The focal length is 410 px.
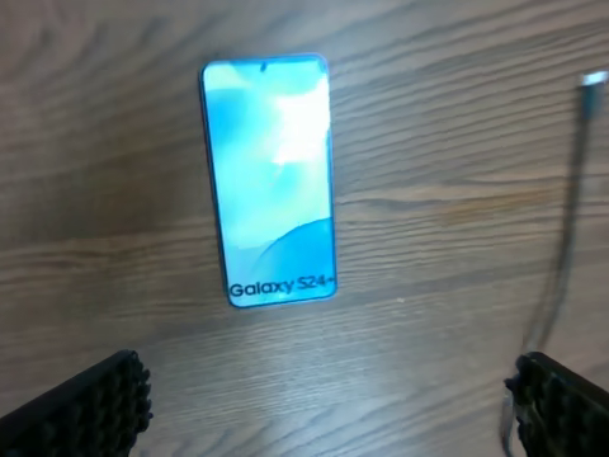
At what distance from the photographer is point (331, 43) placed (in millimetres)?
257

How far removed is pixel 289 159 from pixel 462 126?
123mm

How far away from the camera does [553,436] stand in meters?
0.076

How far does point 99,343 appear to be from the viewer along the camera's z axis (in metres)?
0.283

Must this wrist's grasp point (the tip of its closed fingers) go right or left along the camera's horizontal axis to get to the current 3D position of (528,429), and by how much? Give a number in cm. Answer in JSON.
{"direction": "right", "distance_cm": 4.5}

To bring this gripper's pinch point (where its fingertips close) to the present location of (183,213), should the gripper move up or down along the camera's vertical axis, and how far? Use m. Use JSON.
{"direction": "up", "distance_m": 0.043}

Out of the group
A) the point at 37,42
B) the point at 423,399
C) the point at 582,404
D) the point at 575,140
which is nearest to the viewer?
the point at 582,404

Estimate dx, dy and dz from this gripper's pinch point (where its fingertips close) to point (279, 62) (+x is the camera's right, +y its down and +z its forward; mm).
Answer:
(-18, -133, 153)

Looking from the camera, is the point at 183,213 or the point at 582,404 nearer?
the point at 582,404

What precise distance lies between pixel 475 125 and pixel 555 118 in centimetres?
6.2

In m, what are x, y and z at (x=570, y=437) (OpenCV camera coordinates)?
(0.047, 0.037, 0.070)

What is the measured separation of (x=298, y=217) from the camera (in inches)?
10.69

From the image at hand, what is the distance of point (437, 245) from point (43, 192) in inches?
10.32

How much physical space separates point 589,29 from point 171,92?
28.5cm

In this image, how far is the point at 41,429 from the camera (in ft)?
0.219

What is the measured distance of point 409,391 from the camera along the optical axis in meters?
0.325

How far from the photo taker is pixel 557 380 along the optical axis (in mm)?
77

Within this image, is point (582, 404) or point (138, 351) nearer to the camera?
point (582, 404)

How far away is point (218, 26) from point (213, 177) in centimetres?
9.0

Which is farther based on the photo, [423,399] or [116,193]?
[423,399]

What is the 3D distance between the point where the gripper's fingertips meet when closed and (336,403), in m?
0.246

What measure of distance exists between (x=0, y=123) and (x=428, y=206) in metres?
0.273

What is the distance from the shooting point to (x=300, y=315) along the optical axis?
0.297m

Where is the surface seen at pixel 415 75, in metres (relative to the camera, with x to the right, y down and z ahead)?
(0.073, -0.101, 0.268)

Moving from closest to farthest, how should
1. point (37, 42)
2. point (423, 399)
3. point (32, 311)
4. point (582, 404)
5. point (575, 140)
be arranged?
point (582, 404) < point (37, 42) < point (32, 311) < point (575, 140) < point (423, 399)

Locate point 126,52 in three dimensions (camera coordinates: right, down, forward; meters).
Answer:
(-0.104, -0.103, 0.245)

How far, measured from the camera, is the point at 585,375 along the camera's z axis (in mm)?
346
